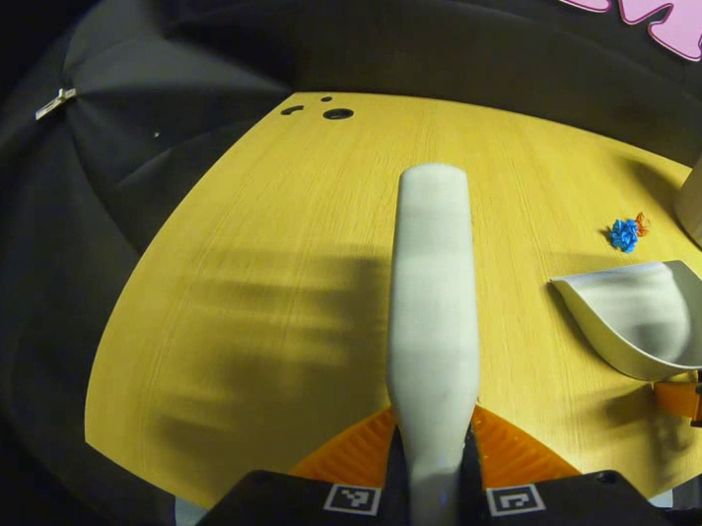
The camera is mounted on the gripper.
Subtracting the depth of the point at (419, 196) from that of the point at (559, 163) gives 26 cm.
In this photo, of the point at (673, 346) and the point at (384, 494), the more distant one is the point at (673, 346).
Between the point at (432, 219) and the point at (184, 245), the one that lies farther from the camera is the point at (184, 245).
